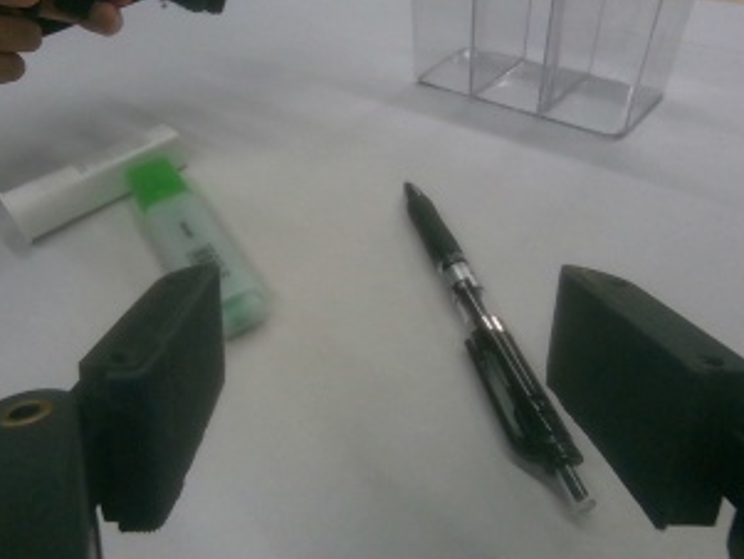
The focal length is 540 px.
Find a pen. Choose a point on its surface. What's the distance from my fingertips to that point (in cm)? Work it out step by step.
Where the fingertips would meet: pixel (380, 293), depth: about 11.2 cm
Pen: pixel (470, 300), depth: about 18.7 cm
Forward = object depth - fingertip depth = 18.7 - 11.2 = 7.5 cm
Right of the fingertips: about 3.8 cm
Down from the fingertips: about 0.7 cm
Straight-line distance = sqrt(forward^2 + right^2 + down^2) = sqrt(7.5^2 + 3.8^2 + 0.7^2) = 8.4 cm
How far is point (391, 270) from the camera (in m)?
0.215
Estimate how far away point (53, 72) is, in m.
0.412
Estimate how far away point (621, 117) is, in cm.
25.5
